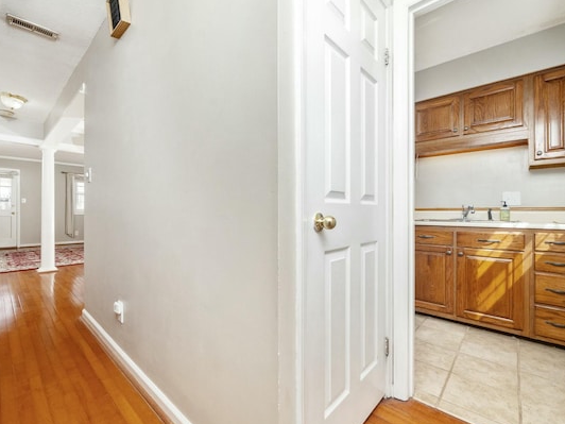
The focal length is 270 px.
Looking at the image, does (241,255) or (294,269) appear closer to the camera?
(294,269)

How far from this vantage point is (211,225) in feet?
3.38

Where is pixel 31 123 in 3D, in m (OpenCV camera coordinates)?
(-4.08, -1.42, 4.19)

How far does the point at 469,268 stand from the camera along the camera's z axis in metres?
2.33

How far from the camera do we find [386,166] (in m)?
1.38

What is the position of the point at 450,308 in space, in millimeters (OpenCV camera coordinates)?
(1421, 829, 2401)

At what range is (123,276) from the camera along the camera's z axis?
1.67 meters

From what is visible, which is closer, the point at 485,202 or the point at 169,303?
the point at 169,303

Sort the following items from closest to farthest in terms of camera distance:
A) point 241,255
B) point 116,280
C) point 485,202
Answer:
1. point 241,255
2. point 116,280
3. point 485,202

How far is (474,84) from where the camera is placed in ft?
8.84

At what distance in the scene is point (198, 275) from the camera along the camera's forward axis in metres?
1.09

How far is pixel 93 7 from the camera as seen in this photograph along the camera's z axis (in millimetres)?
1911

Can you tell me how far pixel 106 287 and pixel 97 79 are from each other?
5.35 feet

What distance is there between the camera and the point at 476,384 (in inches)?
61.7

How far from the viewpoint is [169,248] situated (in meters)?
1.26

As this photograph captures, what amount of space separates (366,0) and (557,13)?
201cm

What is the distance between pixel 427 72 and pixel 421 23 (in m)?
0.87

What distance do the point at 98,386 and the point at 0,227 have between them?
766 cm

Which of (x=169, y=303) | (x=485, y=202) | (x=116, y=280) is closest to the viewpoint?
(x=169, y=303)

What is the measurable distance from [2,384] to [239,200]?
1827 millimetres

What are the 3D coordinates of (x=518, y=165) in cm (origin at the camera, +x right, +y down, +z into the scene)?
(211, -41, 260)

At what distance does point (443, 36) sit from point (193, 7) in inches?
87.4

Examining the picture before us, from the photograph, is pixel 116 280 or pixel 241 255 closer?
pixel 241 255
